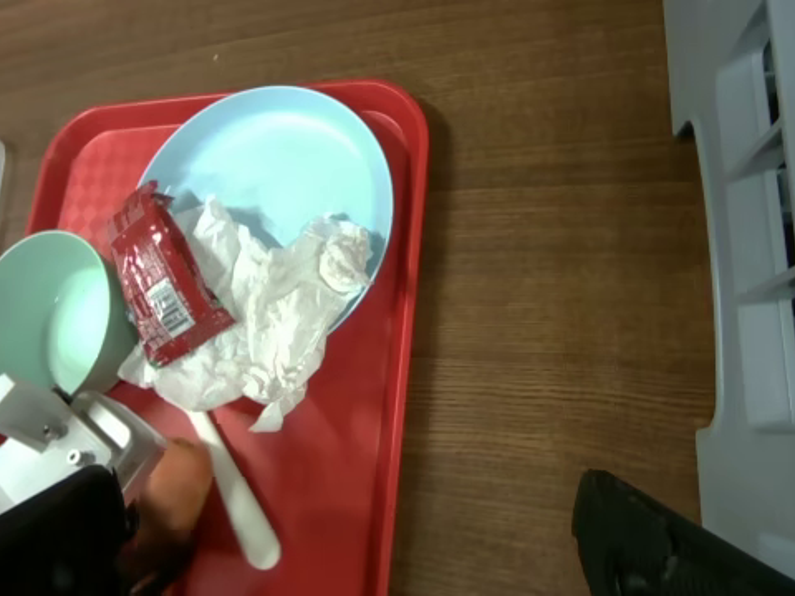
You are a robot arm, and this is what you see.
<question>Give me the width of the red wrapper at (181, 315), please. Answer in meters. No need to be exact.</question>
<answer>Looks like 0.05 metres.</answer>
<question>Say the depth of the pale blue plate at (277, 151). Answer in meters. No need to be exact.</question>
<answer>Looks like 0.36 metres.</answer>
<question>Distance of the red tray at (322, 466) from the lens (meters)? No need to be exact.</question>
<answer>The red tray at (322, 466) sits about 0.30 metres away.</answer>
